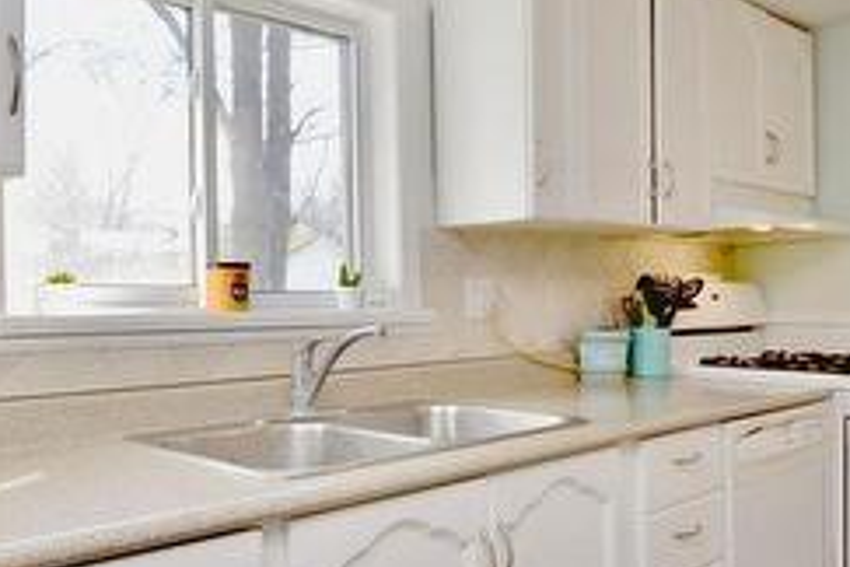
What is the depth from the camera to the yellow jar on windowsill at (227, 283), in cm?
188.4
